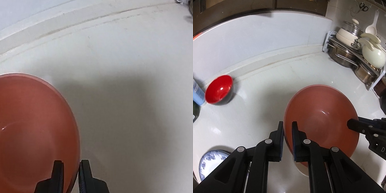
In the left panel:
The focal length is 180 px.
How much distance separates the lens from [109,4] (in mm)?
396

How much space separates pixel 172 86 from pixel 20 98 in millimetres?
246

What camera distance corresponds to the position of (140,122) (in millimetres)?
261

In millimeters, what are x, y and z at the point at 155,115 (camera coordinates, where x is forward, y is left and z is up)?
(264, -90, -28)

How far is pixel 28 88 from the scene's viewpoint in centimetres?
13.6

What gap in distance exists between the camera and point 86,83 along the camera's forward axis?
310mm

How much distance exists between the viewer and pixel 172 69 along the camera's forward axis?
308 millimetres

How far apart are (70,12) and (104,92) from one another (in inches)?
8.56

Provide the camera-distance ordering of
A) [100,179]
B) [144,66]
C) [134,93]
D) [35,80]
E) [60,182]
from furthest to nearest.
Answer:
[144,66] → [134,93] → [100,179] → [35,80] → [60,182]

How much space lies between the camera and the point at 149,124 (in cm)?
25.8

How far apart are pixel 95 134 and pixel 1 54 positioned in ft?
1.028

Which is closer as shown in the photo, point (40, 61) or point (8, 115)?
point (8, 115)

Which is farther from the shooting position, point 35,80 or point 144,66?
point 144,66

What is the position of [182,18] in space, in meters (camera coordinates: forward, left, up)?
(0.395, -0.226, 0.203)

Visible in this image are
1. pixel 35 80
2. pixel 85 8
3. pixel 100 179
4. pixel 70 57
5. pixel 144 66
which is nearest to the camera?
pixel 35 80

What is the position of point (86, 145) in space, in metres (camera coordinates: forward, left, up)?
(0.251, 0.014, -0.070)

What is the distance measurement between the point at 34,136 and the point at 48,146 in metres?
0.016

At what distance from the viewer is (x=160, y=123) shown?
0.256 metres

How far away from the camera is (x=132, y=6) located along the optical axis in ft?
1.367

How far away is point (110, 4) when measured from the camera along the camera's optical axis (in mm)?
398

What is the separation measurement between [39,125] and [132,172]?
146 mm

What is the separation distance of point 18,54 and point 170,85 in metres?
0.327

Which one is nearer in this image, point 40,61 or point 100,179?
point 100,179
